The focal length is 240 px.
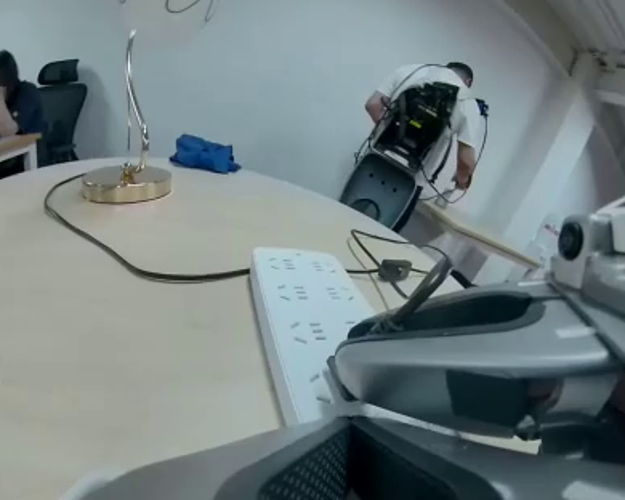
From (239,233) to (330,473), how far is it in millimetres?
280

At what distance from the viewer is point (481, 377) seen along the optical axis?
0.05 m

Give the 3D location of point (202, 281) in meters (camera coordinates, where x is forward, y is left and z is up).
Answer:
(0.204, 0.095, -0.024)

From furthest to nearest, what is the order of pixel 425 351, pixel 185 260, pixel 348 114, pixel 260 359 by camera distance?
pixel 348 114
pixel 185 260
pixel 260 359
pixel 425 351

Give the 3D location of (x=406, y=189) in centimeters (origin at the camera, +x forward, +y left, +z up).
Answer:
(113.9, -44.6, 30.8)

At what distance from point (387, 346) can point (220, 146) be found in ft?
2.11

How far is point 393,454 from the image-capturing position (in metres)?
0.06

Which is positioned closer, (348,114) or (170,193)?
(170,193)

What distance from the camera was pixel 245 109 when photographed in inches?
54.66

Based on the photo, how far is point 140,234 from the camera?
24.6cm

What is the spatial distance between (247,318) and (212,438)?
3.62 inches

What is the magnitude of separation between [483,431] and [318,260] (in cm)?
20.6

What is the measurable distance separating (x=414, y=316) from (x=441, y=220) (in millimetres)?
1220

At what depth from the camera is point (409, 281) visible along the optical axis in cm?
32.0

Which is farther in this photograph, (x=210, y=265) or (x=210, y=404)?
(x=210, y=265)

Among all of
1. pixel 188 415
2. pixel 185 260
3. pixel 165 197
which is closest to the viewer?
pixel 188 415

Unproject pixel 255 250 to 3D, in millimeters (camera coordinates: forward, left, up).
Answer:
(229, 53, 0)

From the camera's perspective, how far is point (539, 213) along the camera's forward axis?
1.87 meters

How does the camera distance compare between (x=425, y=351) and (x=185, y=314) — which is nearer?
(x=425, y=351)

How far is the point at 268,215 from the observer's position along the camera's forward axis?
396 millimetres

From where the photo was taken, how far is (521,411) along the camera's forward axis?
41 millimetres

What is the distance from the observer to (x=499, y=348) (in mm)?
52

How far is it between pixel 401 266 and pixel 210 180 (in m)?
0.42
